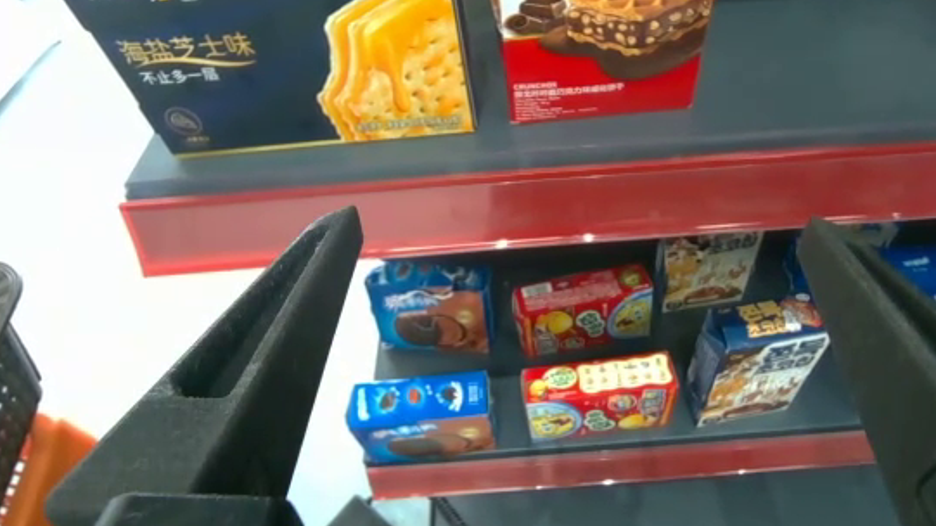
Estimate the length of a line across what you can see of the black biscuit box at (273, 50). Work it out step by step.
Real span ≈ 15.7 cm
Edge pixels: (104, 50), (461, 50)
Span in the image = 461 - 104 = 357 px
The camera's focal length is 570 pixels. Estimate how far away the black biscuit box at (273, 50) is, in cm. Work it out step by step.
Depth = focal length * real span / span in the image = 570 * 15.7 / 357 = 25.1 cm
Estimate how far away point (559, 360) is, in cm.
65.2
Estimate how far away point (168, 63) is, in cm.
25.5
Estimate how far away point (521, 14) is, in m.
0.25
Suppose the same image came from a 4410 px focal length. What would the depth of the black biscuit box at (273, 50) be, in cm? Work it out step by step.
Depth = focal length * real span / span in the image = 4410 * 15.7 / 357 = 193.9 cm
